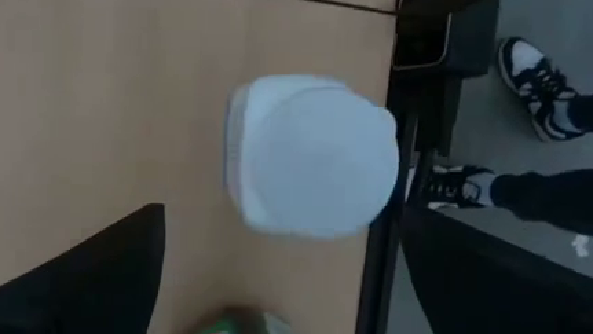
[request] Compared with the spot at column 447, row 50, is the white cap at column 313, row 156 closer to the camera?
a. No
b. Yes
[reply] b
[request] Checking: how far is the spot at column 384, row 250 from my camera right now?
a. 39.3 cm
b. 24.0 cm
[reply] b
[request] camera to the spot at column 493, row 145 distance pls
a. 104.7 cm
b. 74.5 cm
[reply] a
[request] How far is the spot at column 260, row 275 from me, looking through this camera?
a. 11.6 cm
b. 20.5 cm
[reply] b
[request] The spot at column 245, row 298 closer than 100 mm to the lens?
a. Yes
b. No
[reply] b
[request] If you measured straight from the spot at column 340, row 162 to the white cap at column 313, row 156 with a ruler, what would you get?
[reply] 0.7 cm.
